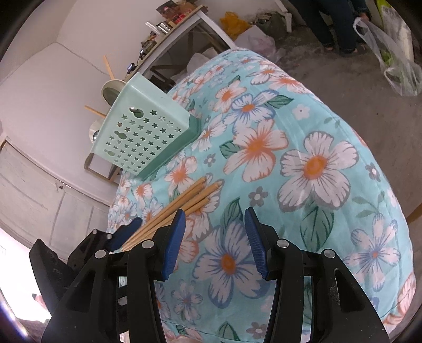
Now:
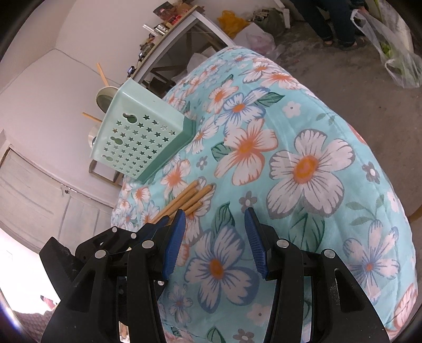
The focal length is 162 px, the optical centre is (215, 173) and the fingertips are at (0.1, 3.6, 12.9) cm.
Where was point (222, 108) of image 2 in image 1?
[230, 107]
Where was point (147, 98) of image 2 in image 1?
[155, 94]
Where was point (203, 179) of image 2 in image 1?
[210, 175]
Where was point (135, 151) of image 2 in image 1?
[139, 146]
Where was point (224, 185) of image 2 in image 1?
[234, 182]
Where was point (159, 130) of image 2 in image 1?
[165, 127]
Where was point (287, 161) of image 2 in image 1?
[297, 160]
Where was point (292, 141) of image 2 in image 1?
[301, 142]
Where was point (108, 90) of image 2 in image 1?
[114, 83]
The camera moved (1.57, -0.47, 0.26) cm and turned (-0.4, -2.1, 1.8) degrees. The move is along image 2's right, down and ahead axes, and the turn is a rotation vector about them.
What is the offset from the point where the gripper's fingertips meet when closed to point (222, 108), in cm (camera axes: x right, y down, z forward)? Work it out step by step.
Match in image 1: (230, 107)
Lens distortion: small
With the camera's turn undone = (230, 107) rotated by (0.4, 2.1, -1.8) degrees = (234, 105)
Disparity in x = 234 - 222 = 12 px
Pixels from centre = 234 - 215 = 19 px
Depth = (focal length * move right - pixels from centre * move ahead) / disparity = (162 * 1.57 - 19 * 0.26) / 12 = (254.34 - 4.94) / 12 = 249.4 / 12 = 20.8 cm
Right of the camera: about 0.9 cm
Down from the camera: about -8.9 cm
Offset = (right, down, depth) - fingertips = (0.9, -8.9, 20.8) - (0.1, 3.6, 12.9) = (0.8, -12.5, 7.9) cm
Between the fingers? no
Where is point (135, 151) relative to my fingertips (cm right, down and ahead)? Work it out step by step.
Match in image 1: (139, 146)
Lens distortion: small
With the camera's turn undone = (139, 146) rotated by (0.4, 2.1, -1.8) degrees = (145, 148)
Disparity in x = 145 - 135 = 10 px
Pixels from centre = 145 - 215 = -70 px
Depth = (focal length * move right - pixels from centre * move ahead) / disparity = (162 * 1.57 - (-70) * 0.26) / 10 = (254.34 - (-18.2)) / 10 = 272.54 / 10 = 27.3 cm
Right of the camera: about -14.9 cm
Down from the camera: about -4.1 cm
Offset = (right, down, depth) - fingertips = (-14.9, -4.1, 27.3) - (0.1, 3.6, 12.9) = (-15.0, -7.7, 14.4) cm
Between the fingers? no
